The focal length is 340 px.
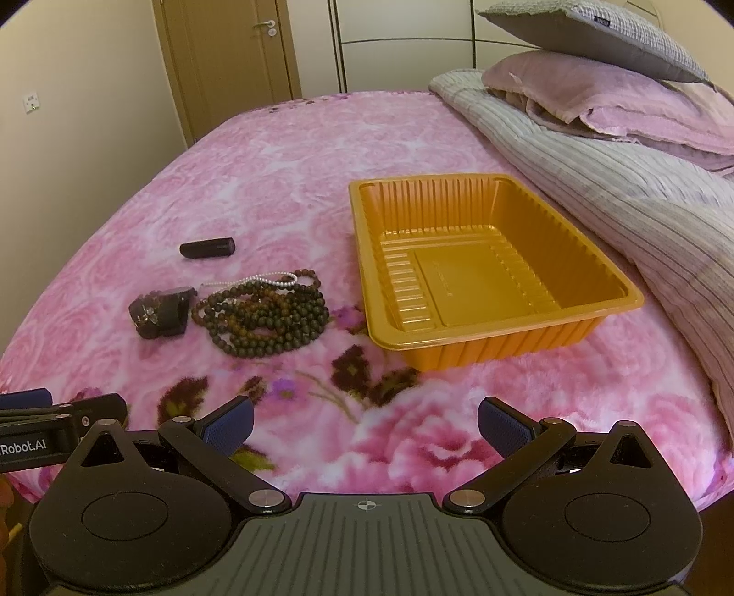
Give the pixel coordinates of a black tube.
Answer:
[207, 248]

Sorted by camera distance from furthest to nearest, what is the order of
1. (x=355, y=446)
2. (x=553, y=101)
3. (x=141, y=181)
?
1. (x=141, y=181)
2. (x=553, y=101)
3. (x=355, y=446)

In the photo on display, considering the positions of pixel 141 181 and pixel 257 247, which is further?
pixel 141 181

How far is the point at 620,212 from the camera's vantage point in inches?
11.30

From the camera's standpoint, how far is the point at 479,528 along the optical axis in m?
0.05

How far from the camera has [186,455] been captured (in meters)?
0.07

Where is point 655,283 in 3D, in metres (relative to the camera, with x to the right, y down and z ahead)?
(0.302, -0.036, 0.262)

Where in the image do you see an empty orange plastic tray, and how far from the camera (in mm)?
(486, 270), 338 mm

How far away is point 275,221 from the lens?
1.504 feet

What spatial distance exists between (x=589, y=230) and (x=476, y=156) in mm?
304

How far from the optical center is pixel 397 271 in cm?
34.5

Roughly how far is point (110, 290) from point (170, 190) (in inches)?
13.45

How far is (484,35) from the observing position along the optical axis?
152.6cm

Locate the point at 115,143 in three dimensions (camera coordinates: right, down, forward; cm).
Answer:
(-138.6, -96.5, 133.2)

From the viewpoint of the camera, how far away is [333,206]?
0.48 metres

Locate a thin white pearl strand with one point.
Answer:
(275, 283)

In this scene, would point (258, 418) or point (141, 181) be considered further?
point (141, 181)

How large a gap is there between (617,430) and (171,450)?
0.381 ft

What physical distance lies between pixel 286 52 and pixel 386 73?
0.65m

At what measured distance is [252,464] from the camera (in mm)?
201

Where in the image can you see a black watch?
(160, 311)
